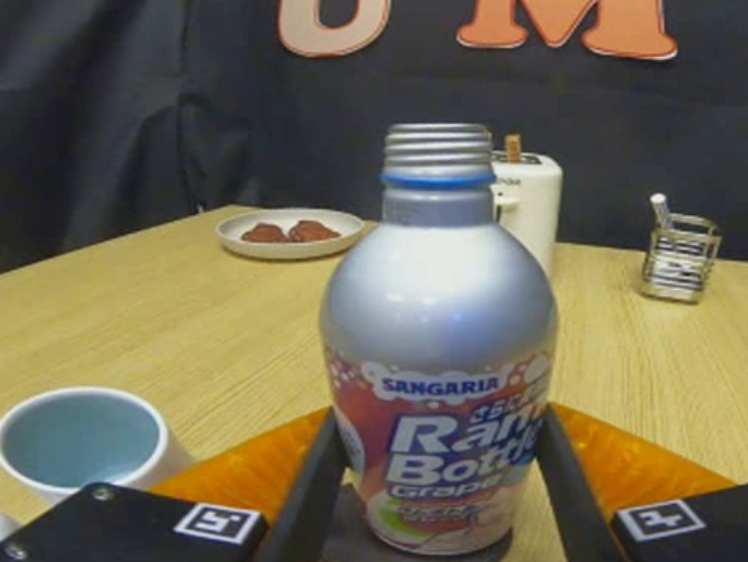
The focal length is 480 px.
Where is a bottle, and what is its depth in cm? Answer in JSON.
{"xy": [438, 302], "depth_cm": 11.1}
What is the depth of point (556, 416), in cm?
14.1
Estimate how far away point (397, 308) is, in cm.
11.2
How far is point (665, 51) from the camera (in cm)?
69.7
